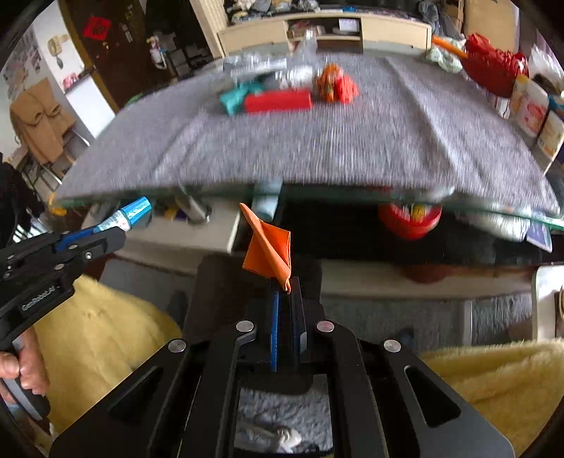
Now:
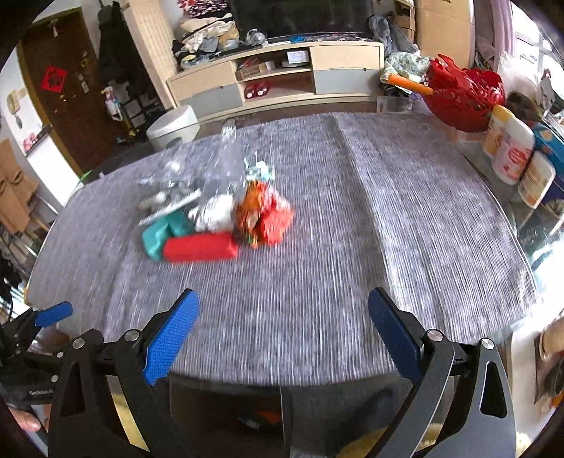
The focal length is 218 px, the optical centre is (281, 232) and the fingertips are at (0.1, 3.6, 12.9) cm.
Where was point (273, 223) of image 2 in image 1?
[347, 86]
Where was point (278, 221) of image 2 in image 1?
[350, 86]
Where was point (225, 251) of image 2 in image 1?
[304, 99]
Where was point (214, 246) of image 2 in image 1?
[294, 96]
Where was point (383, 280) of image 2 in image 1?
[431, 134]
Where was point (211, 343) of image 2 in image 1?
[284, 154]
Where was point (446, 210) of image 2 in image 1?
[475, 121]
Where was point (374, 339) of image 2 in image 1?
[431, 163]
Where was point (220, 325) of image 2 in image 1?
[295, 142]
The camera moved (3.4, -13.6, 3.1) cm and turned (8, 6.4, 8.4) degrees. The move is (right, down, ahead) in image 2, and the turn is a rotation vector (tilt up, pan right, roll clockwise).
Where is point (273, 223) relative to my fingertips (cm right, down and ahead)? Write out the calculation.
Same point in image 1: (347, 86)
Lens distortion: too large to triangulate
Depth ≈ 18.7 cm
Right of the camera = (x - centre x) · depth / focal length = (273 - 281) · 18.7 / 218 = -0.7 cm
Down from the camera = (y - centre y) · depth / focal length = (223 - 232) · 18.7 / 218 = -0.8 cm
Offset = (right, down, depth) - fingertips = (-0.7, -0.8, 18.7) - (0.1, 3.6, 12.9) = (-0.8, -4.4, 5.8) cm
Between the fingers? no
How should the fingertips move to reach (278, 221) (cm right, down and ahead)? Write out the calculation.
Same point in image 1: (350, 86)
Lens distortion: too large to triangulate
Depth ≈ 19.0 cm
Right of the camera = (x - centre x) · depth / focal length = (278 - 281) · 19.0 / 218 = -0.3 cm
Down from the camera = (y - centre y) · depth / focal length = (221 - 232) · 19.0 / 218 = -1.0 cm
Offset = (right, down, depth) - fingertips = (-0.3, -1.0, 19.0) - (0.1, 3.6, 12.9) = (-0.4, -4.6, 6.1) cm
Between the fingers? no
